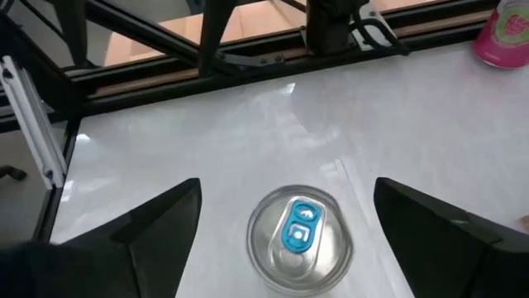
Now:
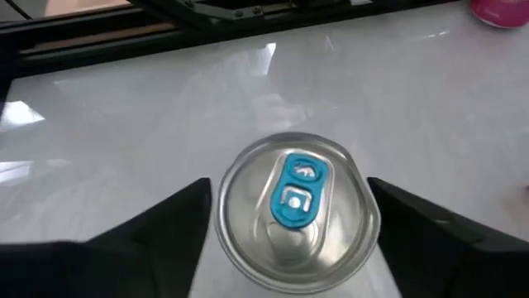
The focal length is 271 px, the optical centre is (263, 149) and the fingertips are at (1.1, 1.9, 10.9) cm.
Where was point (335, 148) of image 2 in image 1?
[328, 197]
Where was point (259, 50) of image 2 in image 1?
[280, 90]
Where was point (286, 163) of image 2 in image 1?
[293, 207]
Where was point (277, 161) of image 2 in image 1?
[287, 205]
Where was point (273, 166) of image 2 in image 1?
[284, 209]
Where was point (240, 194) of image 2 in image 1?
[262, 228]
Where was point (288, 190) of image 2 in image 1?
[293, 226]
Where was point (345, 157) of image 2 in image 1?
[333, 204]
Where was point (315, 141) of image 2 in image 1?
[314, 192]
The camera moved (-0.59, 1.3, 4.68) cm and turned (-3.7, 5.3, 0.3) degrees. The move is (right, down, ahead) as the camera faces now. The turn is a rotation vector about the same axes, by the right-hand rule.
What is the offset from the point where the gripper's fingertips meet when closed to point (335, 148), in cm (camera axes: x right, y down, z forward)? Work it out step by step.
Match in image 1: (328, 197)
Lens distortion: small
Without the rotation = (328, 197) rotated by (3.7, -5.3, -0.3) degrees = (302, 178)
Parallax in x = 302 − 335 = -33 px
Pixels from centre = 302 − 263 = 39 px
Depth = (focal length × move right − pixels from centre × move ahead) / parallax = (271 × (-0.59) − 39 × 4.68) / (-33) = (-159.89 − 182.52) / (-33) = -342.41 / (-33) = 10.4 cm
Right of the camera = (x − centre x) × depth / focal length = (335 − 263) × 10.4 / 271 = 2.8 cm
Down from the camera = (y − centre y) × depth / focal length = (148 − 149) × 10.4 / 271 = 0.0 cm
Offset = (right, down, depth) − fingertips = (2.8, 0.0, 10.4) − (1.1, 1.9, 10.9) = (1.7, -1.9, -0.5) cm
Is that point where the fingertips would close? no
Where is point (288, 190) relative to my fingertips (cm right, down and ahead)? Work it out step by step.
Match in image 1: (293, 226)
Lens distortion: small
Without the rotation = (293, 226) rotated by (3.7, -5.3, -0.3) degrees = (268, 207)
Parallax in x = 268 − 288 = -20 px
Pixels from centre = 268 − 263 = 5 px
Depth = (focal length × move right − pixels from centre × move ahead) / parallax = (271 × (-0.59) − 5 × 4.68) / (-20) = (-159.89 − 23.4) / (-20) = -183.29 / (-20) = 9.2 cm
Right of the camera = (x − centre x) × depth / focal length = (288 − 263) × 9.2 / 271 = 0.8 cm
Down from the camera = (y − centre y) × depth / focal length = (190 − 149) × 9.2 / 271 = 1.4 cm
Offset = (right, down, depth) − fingertips = (0.8, 1.4, 9.2) − (1.1, 1.9, 10.9) = (-0.3, -0.5, -1.7) cm
Is that point where the fingertips would close? maybe
